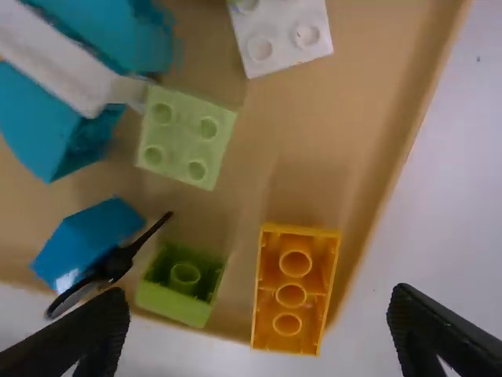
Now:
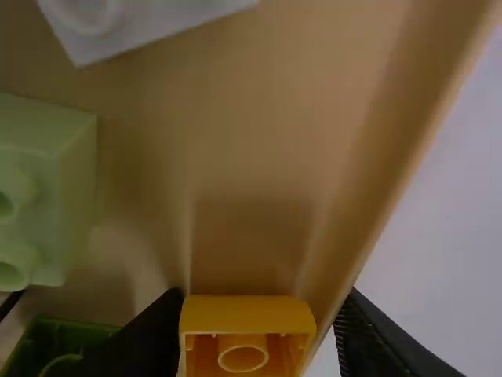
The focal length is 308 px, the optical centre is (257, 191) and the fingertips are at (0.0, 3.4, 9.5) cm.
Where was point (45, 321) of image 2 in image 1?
[171, 244]
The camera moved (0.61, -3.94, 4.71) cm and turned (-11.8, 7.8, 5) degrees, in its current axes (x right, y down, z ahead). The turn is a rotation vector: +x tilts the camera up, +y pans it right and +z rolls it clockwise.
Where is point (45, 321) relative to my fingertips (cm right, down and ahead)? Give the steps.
In image 1: (171, 244)
Lens distortion: small
Corrected for the turn = (171, 244) rotated by (11.8, -7.8, -5) degrees = (128, 190)
Parallax in y = 190 − 321 = -131 px
Pixels from centre = 190 − 191 = -1 px
Depth = (focal length × move down − pixels from centre × move ahead) / parallax = (308 × (-3.94) − (-1) × 4.71) / (-131) = (-1213.52 − (-4.71)) / (-131) = -1208.81 / (-131) = 9.2 cm
Right of the camera ≈ -6.5 cm
Down from the camera ≈ 4.0 cm
From the fingertips = (right, down, depth) − fingertips = (-6.5, 4.0, 9.2) − (0.0, 3.4, 9.5) = (-6.5, 0.6, -0.3) cm
Would closing now pinch that exact spot? no
